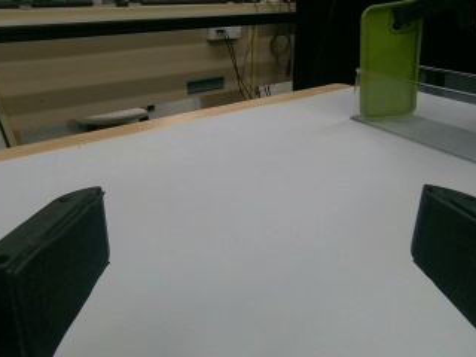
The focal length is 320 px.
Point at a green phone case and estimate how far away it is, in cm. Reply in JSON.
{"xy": [390, 43], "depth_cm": 44.9}
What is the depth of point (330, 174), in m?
0.342
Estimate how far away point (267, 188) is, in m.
0.321
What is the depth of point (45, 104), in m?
1.307
